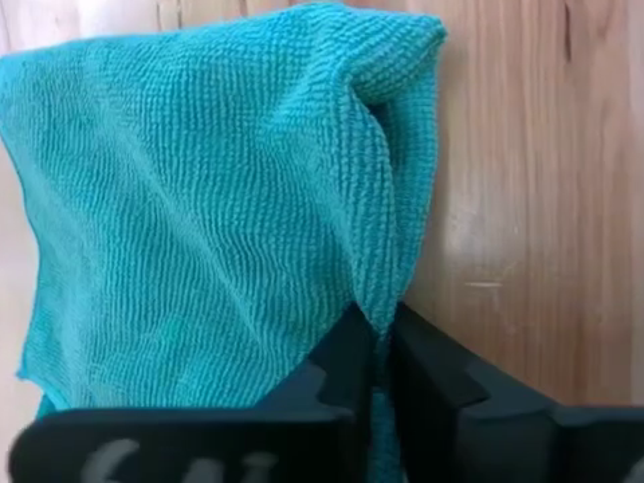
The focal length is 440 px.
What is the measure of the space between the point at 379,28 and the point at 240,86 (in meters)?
0.036

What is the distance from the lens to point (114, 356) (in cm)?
13.7

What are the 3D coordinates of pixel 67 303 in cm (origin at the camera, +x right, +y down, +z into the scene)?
(-8.9, 2.2, 15.3)

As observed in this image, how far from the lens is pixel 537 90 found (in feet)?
0.262

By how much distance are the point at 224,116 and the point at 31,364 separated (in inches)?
5.22

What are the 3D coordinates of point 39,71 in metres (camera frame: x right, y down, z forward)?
(-0.088, -0.053, 0.137)

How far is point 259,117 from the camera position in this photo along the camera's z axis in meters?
0.106

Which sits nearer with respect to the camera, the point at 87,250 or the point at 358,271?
the point at 358,271

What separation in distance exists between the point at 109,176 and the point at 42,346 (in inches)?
3.11

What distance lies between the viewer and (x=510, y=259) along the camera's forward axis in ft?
0.279

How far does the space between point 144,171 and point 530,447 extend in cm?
11.6

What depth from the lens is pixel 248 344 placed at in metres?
0.116

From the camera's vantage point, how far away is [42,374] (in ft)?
0.543

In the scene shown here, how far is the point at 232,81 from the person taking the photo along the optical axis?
10.6cm

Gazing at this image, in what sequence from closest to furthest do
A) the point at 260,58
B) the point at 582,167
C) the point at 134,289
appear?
the point at 582,167, the point at 260,58, the point at 134,289

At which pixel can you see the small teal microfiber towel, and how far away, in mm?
(203, 201), 113 mm

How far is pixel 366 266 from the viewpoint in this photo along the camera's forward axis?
93mm
